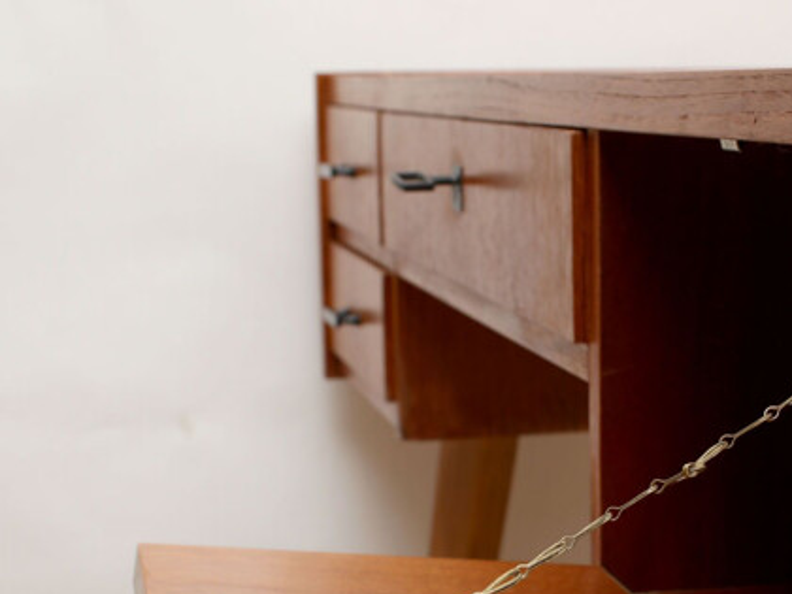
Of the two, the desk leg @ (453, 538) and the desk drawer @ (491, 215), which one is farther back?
The desk leg.
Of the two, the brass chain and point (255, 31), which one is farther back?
Point (255, 31).
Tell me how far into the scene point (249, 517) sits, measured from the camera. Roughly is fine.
2.4 m.
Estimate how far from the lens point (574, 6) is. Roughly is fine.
2.4 m.
